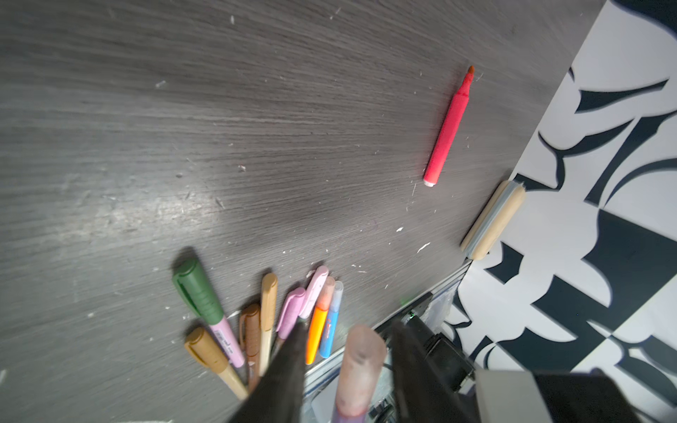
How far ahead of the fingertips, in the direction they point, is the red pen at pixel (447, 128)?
0.199 metres.

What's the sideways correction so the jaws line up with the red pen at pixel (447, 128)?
0.111 metres right.

